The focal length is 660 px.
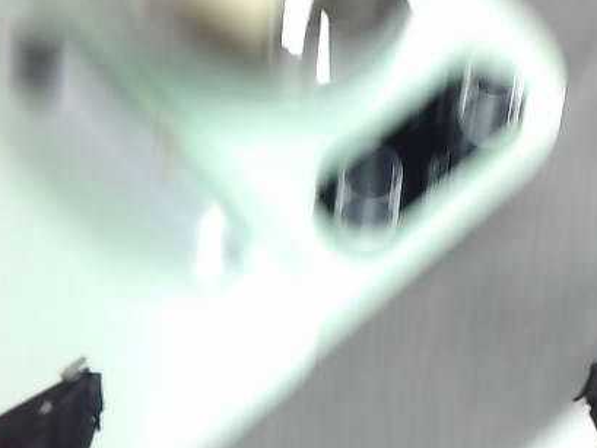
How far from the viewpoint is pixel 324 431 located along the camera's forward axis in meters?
0.390

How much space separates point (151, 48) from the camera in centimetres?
26.2

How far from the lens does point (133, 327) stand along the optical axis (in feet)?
0.990

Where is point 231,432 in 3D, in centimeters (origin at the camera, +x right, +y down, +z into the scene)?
(-3.8, 12.0, 38.6)

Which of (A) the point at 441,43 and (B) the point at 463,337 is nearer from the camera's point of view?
(A) the point at 441,43

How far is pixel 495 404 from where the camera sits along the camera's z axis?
0.395 metres

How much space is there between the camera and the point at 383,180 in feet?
1.118

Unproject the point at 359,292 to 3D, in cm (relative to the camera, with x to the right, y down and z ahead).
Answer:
(3.1, 3.5, 33.7)

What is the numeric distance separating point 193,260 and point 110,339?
0.050 m

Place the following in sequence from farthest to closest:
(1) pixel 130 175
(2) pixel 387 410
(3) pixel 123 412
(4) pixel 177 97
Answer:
(2) pixel 387 410 → (4) pixel 177 97 → (3) pixel 123 412 → (1) pixel 130 175

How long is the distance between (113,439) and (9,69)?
0.171 m

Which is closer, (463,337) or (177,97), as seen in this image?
(177,97)

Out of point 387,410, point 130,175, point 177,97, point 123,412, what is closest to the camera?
point 130,175

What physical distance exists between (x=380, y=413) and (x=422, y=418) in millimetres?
26

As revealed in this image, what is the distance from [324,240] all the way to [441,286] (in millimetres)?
101

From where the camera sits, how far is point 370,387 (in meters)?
0.393

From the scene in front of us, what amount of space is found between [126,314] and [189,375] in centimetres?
3.9

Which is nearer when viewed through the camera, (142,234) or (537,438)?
(142,234)

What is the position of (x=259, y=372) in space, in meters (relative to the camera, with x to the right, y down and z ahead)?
(-0.018, 0.068, 0.303)

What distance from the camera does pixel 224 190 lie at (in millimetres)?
335

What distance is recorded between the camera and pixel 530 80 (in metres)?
0.352

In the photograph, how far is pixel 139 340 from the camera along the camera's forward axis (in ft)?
0.989

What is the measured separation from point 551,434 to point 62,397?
0.357m
